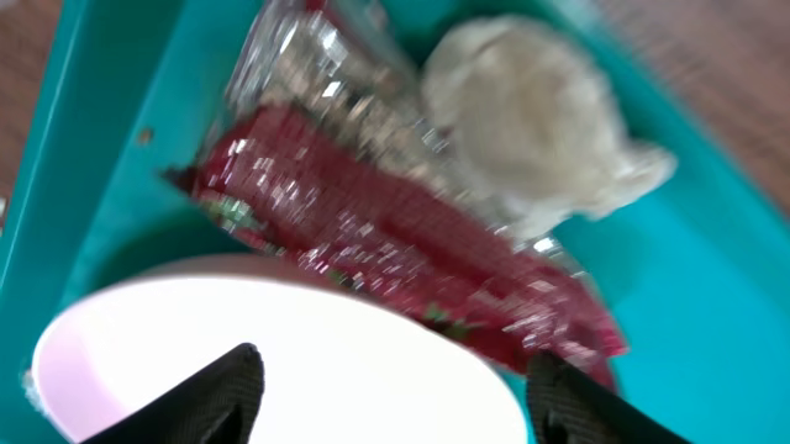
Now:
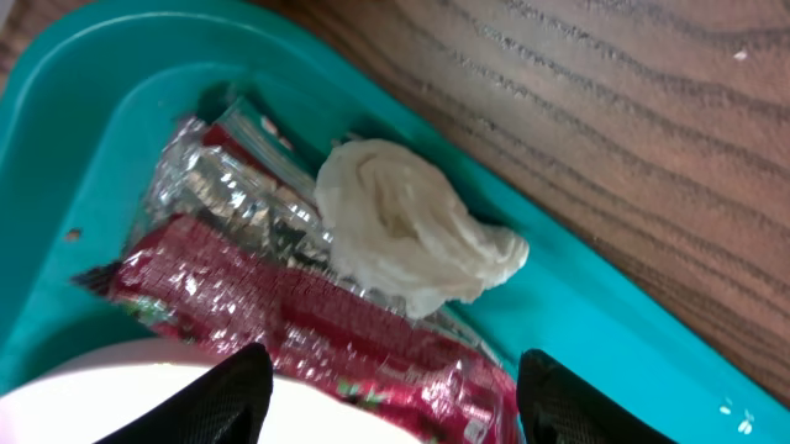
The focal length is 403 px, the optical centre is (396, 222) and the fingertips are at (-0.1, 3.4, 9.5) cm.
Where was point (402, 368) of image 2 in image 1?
[500, 296]
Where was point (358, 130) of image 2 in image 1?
[479, 8]
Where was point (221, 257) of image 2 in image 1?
[314, 157]
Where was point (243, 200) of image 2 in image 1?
[340, 91]
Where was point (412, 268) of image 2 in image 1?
[534, 176]
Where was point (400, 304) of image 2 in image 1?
[512, 219]
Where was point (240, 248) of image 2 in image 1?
[334, 148]
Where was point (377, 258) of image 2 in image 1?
[494, 161]
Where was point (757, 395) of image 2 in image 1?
out of view
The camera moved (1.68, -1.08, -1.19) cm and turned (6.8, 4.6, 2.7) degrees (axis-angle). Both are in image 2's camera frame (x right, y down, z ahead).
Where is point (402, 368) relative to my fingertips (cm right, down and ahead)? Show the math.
Same point in image 1: (500, 296)
Lens distortion: small
Corrected for the turn = (500, 296) rotated by (-6.8, -4.6, -2.7) degrees = (473, 341)
Disparity in x = 473 - 402 = 71 px
Pixels from centre = 473 - 396 = 77 px
Depth = (focal length * move right - pixels from centre * move ahead) / disparity = (403 * 1.68 - 77 * (-1.19)) / 71 = (677.04 - (-91.63)) / 71 = 768.67 / 71 = 10.8 cm
Right of the camera = (x - centre x) * depth / focal length = (402 - 396) * 10.8 / 403 = 0.2 cm
Down from the camera = (y - centre y) * depth / focal length = (368 - 222) * 10.8 / 403 = 3.9 cm
Offset = (right, down, depth) - fingertips = (0.2, 3.9, 10.8) - (-0.1, 3.4, 9.5) = (0.3, 0.5, 1.3) cm
If I closed now, would that point be between the fingertips? maybe
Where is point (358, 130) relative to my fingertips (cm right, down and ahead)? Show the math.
Same point in image 1: (479, 8)
Lens distortion: small
Corrected for the turn = (479, 8) rotated by (-6.8, -4.6, -2.7) degrees = (434, 65)
Disparity in x = 434 - 358 = 76 px
Pixels from centre = 434 - 396 = 38 px
Depth = (focal length * move right - pixels from centre * move ahead) / disparity = (403 * 1.68 - 38 * (-1.19)) / 76 = (677.04 - (-45.22)) / 76 = 722.26 / 76 = 9.5 cm
Right of the camera = (x - centre x) * depth / focal length = (358 - 396) * 9.5 / 403 = -0.9 cm
Down from the camera = (y - centre y) * depth / focal length = (130 - 222) * 9.5 / 403 = -2.2 cm
Offset = (right, down, depth) - fingertips = (-0.9, -2.2, 9.5) - (-0.1, 3.4, 9.5) = (-0.8, -5.6, 0.0) cm
If I closed now, would that point be between the fingertips? no
